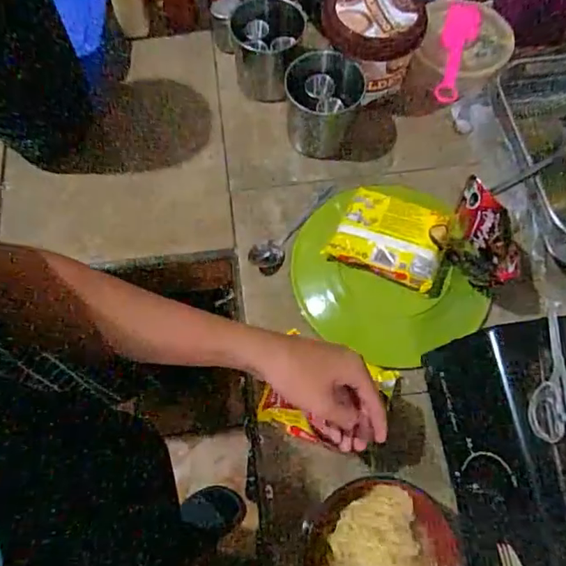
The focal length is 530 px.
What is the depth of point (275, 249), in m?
0.676
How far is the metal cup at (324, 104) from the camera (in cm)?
71.5
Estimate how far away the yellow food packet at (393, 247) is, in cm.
62.3
